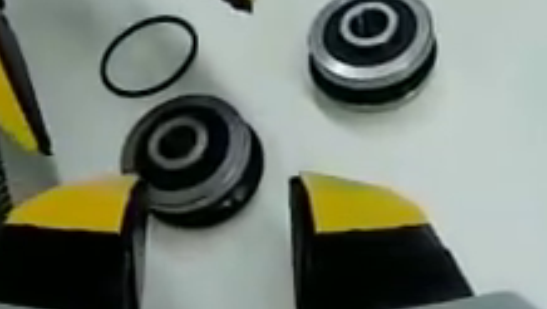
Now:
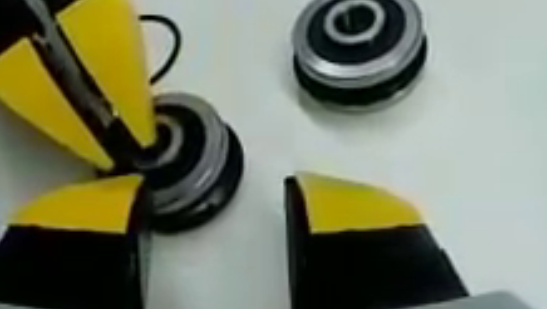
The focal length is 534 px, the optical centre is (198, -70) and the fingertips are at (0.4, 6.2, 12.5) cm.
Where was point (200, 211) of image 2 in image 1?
[224, 208]
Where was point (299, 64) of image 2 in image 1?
[315, 64]
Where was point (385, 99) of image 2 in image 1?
[397, 99]
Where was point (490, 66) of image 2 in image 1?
[495, 67]
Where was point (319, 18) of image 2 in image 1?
[335, 21]
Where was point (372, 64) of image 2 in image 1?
[385, 66]
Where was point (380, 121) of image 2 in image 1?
[392, 121]
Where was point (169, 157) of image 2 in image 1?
[195, 156]
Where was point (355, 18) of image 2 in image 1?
[368, 21]
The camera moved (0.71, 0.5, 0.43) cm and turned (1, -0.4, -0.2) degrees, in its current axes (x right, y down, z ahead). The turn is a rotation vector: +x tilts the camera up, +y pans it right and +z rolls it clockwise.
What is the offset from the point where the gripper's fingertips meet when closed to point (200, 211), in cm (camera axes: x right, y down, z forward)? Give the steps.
In image 1: (224, 208)
Lens distortion: too large to triangulate
Estimated depth ≈ 13.3 cm
Right of the camera ≈ 0.1 cm
Down from the camera ≈ 7.7 cm
Offset = (right, down, depth) − fingertips = (0.1, 7.7, 13.3) − (0.4, 6.2, 12.5) = (-0.3, 1.5, 0.8) cm
If I closed now, would that point be between the fingertips? maybe
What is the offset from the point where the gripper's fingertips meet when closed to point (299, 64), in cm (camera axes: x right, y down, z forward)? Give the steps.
In image 1: (315, 64)
Lens distortion: small
Without the rotation = (315, 64) rotated by (-1, 0.4, 0.2) degrees = (319, 75)
Shift in x = 319 − 299 = 20 px
Pixels from centre = 319 − 198 = 121 px
Depth = (focal length × move right − pixels from centre × move ahead) / shift = (534 × 0.71 − 121 × 0.43) / 20 = (379.14 − 52.03) / 20 = 327.11 / 20 = 16.4 cm
Right of the camera = (x − centre x) × depth / focal length = (299 − 198) × 16.4 / 534 = 3.1 cm
Down from the camera = (y − centre y) × depth / focal length = (64 − (-70)) × 16.4 / 534 = 4.1 cm
Offset = (right, down, depth) − fingertips = (3.1, 4.1, 16.4) − (0.4, 6.2, 12.5) = (2.7, -2.1, 3.9) cm
If I closed now, would that point be between the fingertips? no
